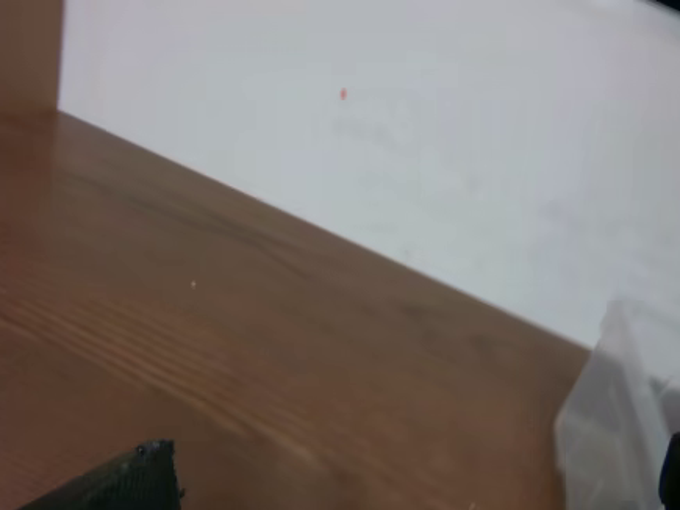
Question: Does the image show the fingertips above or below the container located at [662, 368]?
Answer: Below.

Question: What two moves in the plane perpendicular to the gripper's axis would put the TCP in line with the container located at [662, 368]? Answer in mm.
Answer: 234 mm to the right, then 205 mm down.

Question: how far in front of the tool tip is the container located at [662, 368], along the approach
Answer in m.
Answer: About 0.315 m.

